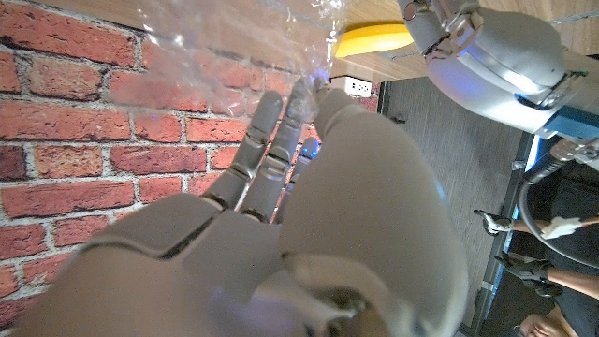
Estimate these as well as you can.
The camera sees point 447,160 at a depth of 1619 mm.
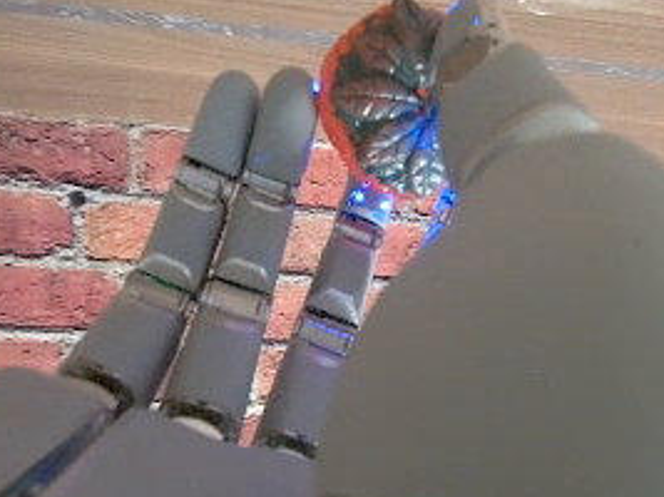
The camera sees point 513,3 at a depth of 297 mm.
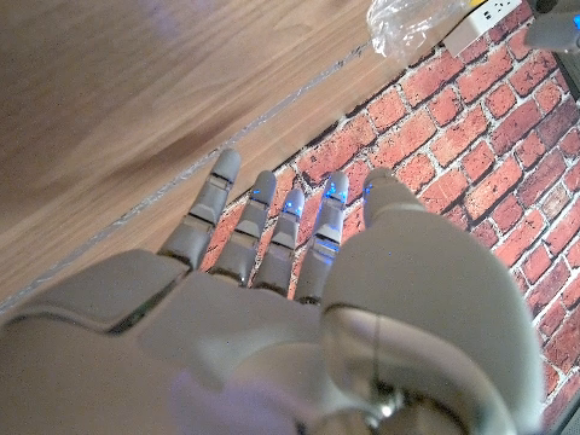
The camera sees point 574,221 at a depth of 680 mm.
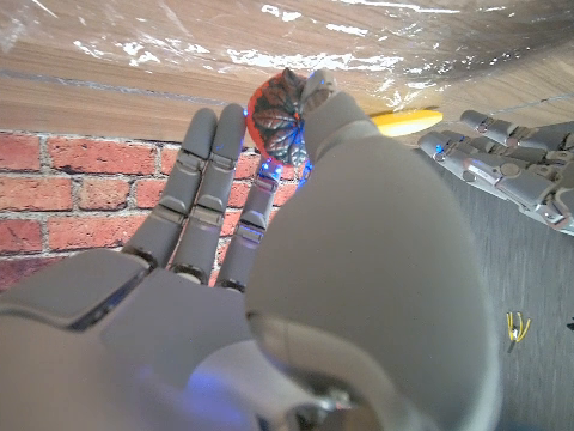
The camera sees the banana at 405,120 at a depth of 442 mm.
